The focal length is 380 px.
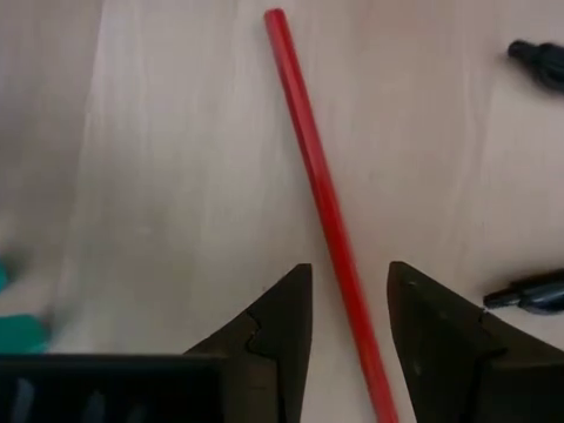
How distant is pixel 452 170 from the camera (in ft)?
0.42

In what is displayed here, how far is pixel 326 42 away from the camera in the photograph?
0.13 metres

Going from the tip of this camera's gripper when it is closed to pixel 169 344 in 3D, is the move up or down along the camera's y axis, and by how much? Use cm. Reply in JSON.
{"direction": "down", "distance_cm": 2.6}

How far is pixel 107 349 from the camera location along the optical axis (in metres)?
0.14

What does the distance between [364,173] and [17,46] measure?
0.424 feet

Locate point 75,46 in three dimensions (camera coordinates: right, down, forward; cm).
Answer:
(-7.2, -5.8, 13.8)

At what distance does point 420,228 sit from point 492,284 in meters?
0.03

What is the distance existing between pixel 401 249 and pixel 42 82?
0.14m

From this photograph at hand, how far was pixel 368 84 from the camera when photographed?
0.431 feet

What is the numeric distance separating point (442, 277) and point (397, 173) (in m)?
0.04

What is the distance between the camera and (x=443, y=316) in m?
0.07

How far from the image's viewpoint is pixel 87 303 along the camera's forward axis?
0.449 feet

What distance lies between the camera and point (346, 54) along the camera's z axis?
0.433 ft

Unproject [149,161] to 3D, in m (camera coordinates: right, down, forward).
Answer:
(-0.046, -0.017, 0.136)

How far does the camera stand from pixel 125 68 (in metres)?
0.14

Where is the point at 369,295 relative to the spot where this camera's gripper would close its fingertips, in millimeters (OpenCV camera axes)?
(13, 9, 22)

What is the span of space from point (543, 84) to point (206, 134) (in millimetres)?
119

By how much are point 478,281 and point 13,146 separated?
0.557 feet

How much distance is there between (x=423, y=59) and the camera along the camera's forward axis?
130mm

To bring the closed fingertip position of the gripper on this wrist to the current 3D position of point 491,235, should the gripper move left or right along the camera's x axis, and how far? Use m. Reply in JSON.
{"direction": "right", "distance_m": 0.056}

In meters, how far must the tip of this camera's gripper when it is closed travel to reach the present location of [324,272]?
0.02

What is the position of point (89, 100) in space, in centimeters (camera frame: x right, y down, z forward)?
(-6.7, -3.9, 13.7)
